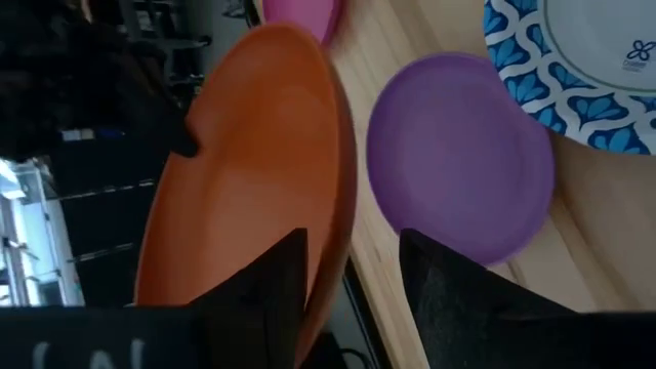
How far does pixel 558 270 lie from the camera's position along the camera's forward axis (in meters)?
0.261

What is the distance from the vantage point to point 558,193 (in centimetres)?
25.0

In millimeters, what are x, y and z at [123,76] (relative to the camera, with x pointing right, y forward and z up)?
(-129, 206, 70)

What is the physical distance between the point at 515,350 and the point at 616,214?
23.8cm

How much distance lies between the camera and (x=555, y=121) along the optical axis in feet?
0.670

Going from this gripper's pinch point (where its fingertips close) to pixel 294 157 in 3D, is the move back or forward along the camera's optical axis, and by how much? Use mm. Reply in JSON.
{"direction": "forward", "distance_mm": 79}

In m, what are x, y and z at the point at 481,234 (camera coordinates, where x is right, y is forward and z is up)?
(0.140, 0.306, -0.043)

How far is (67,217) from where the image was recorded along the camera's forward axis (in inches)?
162.12

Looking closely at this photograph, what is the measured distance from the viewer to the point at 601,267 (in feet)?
0.777

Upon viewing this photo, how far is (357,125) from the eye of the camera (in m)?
0.427

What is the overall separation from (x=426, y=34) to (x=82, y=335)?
34.7 centimetres

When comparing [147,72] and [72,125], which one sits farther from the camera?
[147,72]

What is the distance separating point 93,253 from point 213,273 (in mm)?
4937

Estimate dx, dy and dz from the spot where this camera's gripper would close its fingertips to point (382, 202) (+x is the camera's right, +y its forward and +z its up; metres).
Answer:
(0.050, 0.272, 0.003)

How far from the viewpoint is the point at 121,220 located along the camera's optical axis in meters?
4.368

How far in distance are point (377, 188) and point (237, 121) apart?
19.9 cm

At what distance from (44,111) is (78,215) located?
5019mm

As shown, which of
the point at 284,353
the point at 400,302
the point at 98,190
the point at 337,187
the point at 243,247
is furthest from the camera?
the point at 98,190

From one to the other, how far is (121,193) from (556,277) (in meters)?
5.141

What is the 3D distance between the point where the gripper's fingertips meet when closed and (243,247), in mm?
113

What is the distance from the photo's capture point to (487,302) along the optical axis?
61 mm

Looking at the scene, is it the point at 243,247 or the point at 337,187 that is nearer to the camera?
the point at 337,187

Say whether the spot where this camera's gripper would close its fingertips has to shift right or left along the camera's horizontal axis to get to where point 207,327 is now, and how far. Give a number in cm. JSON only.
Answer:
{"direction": "left", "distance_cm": 2.3}

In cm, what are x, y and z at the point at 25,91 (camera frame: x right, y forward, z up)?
(-16.3, 17.6, 5.2)

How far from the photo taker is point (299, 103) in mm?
188

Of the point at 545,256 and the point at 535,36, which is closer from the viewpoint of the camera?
the point at 535,36

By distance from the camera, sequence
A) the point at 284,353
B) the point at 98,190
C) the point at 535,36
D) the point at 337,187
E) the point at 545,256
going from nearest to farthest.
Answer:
the point at 284,353
the point at 337,187
the point at 535,36
the point at 545,256
the point at 98,190
